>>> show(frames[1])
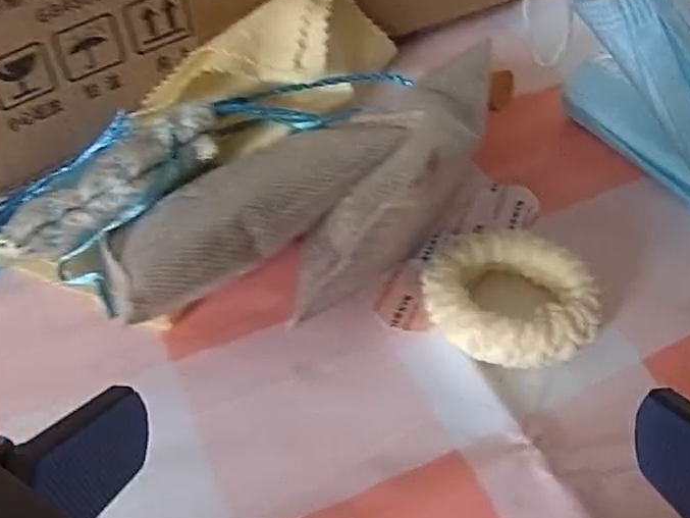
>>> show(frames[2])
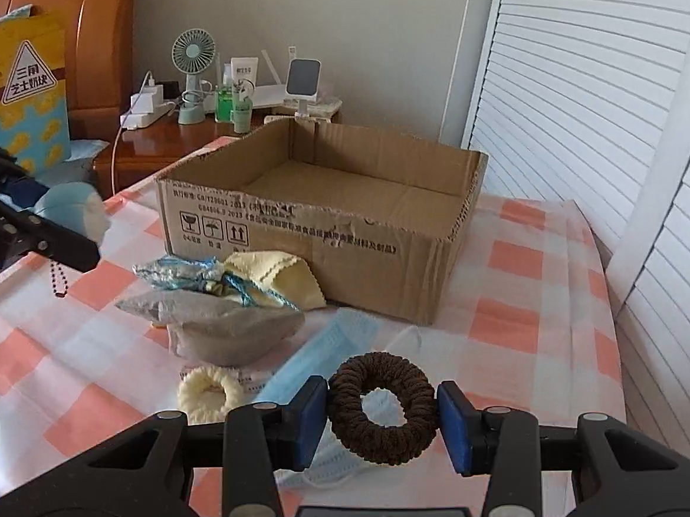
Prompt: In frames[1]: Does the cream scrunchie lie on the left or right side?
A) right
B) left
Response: A)

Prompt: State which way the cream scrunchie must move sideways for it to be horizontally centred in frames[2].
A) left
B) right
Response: B)

